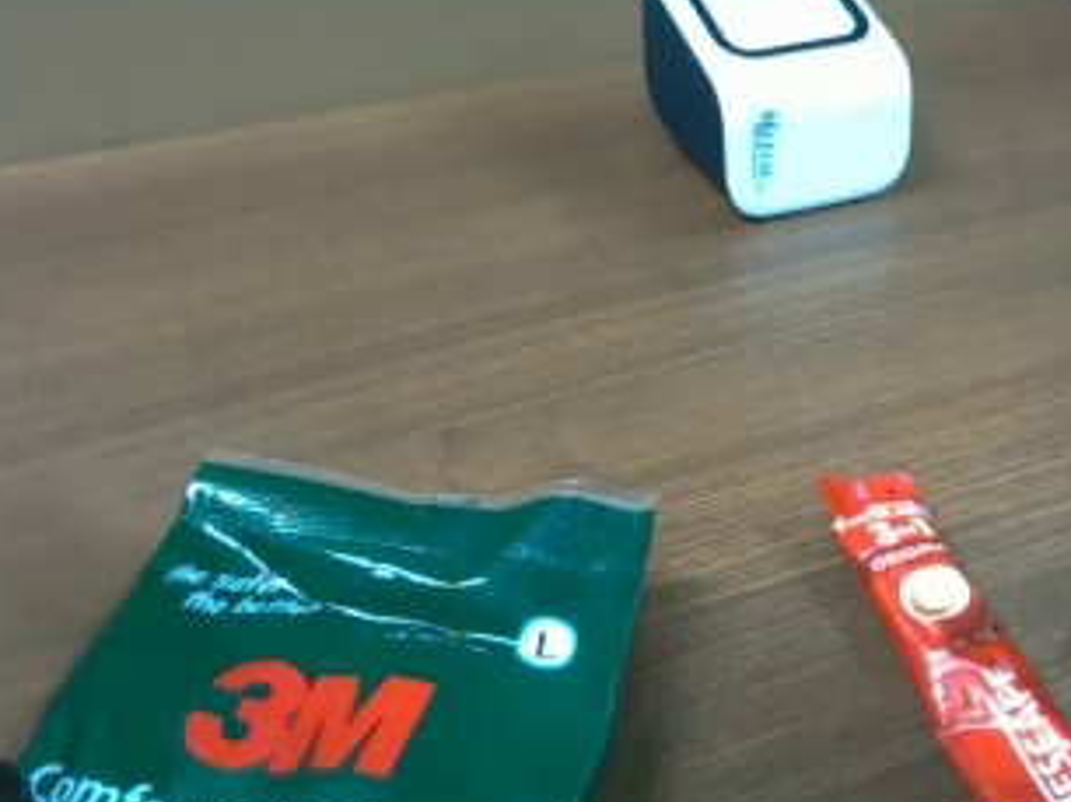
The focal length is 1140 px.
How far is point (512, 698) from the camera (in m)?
0.266
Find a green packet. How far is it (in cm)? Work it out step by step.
Location: (309, 765)
Endpoints: (30, 746), (592, 786)
Apparent size = √((592 - 30)² + (786 - 746)²) = 563 px
Actual size ≈ 13.3 cm
Distance from the camera = focal length × actual size / apparent size = 1140 × 13.3 / 563 = 26.9 cm
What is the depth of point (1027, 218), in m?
0.484
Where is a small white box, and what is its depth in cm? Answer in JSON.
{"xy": [778, 71], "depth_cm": 46.1}
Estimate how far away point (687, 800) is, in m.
0.269
